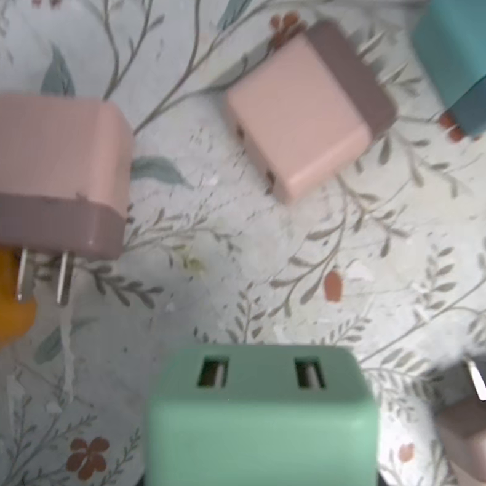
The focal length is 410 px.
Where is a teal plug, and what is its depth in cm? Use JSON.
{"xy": [259, 485], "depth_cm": 6.8}
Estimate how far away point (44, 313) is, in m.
0.148
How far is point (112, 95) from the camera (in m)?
0.157
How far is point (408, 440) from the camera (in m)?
0.149
